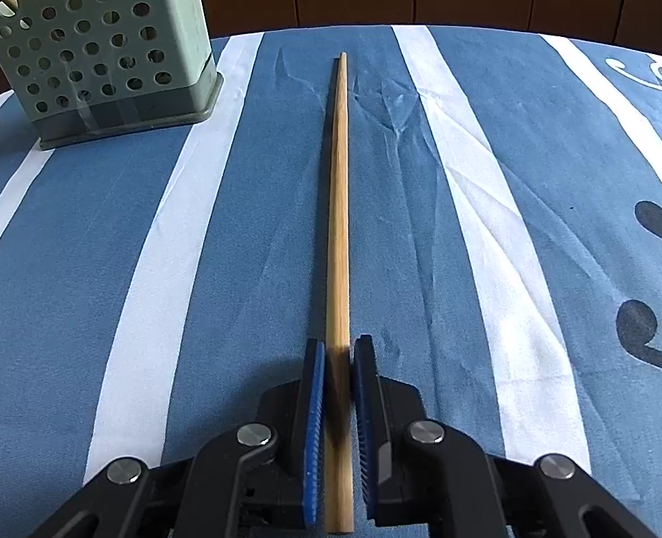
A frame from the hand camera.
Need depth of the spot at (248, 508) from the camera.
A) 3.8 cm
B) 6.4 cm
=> B
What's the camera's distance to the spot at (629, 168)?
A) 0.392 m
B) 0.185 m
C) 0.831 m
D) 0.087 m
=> B
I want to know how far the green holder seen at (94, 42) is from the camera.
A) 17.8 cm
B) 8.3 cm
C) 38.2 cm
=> A
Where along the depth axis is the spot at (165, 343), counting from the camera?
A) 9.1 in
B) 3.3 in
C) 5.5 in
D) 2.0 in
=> C
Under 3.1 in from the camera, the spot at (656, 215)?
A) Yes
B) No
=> B
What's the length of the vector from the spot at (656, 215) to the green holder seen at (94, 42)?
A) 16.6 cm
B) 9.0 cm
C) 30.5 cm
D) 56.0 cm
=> C
